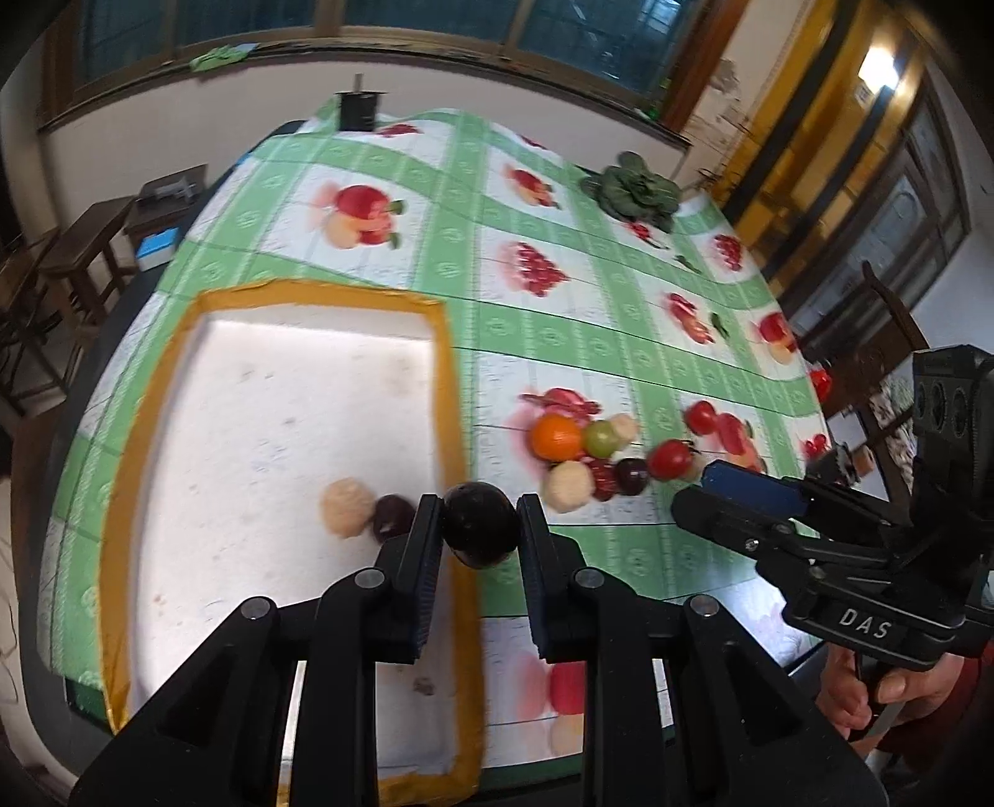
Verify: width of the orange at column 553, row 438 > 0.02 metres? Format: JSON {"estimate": true}
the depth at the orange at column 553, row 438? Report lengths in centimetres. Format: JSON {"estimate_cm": 23.6}
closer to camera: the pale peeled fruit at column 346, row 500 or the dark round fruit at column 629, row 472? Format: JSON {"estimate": "pale peeled fruit"}
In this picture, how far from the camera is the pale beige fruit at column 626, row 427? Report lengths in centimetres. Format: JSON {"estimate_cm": 27.1}
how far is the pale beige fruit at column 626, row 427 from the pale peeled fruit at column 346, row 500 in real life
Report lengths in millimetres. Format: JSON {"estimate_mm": 201}
